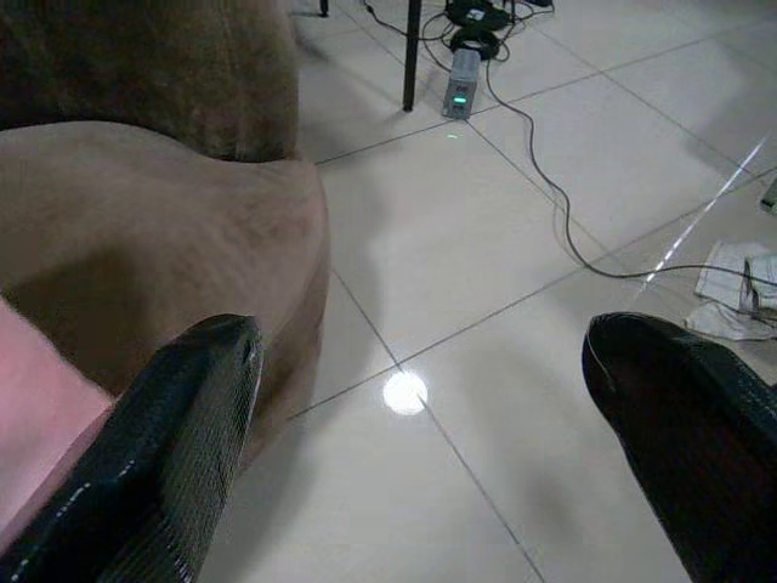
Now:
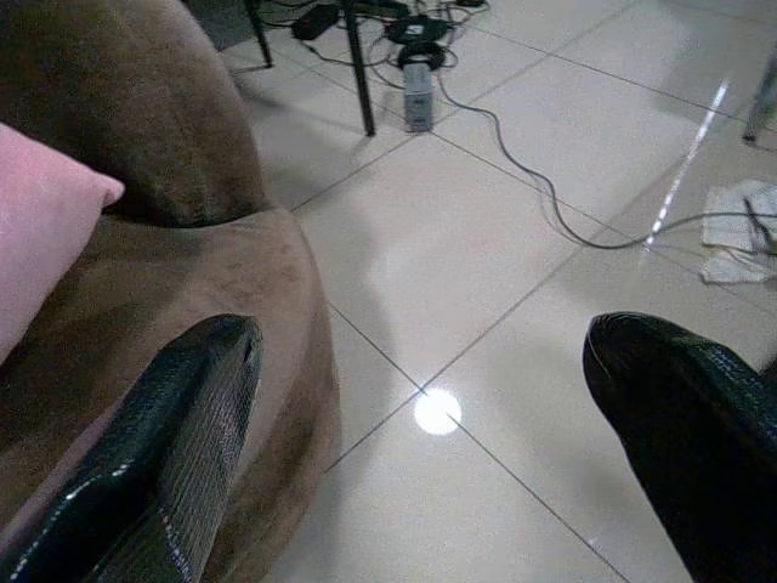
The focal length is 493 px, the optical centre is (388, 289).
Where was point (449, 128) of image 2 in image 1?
[485, 121]
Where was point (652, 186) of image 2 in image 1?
[664, 226]
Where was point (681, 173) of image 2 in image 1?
[695, 220]
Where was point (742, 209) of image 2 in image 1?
[741, 269]
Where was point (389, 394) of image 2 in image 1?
[367, 361]
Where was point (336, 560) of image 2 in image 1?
[283, 500]
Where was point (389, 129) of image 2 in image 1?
[426, 108]
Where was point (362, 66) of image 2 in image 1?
[415, 38]
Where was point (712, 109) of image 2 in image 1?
[740, 166]
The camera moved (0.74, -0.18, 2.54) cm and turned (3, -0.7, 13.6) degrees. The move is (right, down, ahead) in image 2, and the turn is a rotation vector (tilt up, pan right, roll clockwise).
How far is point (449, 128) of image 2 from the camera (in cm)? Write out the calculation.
Match in image 1: (485, 121)
Lens distortion: small
With the camera's turn undone = (485, 121) rotated by (-3, 0.7, -13.6) degrees = (451, 130)
Shift in x = 451 − 449 = 2 px, too small to triangulate
Depth ≈ 129.3 cm
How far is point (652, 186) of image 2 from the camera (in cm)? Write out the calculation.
Match in image 1: (664, 226)
Lens distortion: small
With the camera's turn undone = (664, 226) rotated by (-3, 0.7, -13.6) degrees = (650, 188)
Shift in x = 650 − 652 = -2 px, too small to triangulate
Depth ≈ 107.5 cm
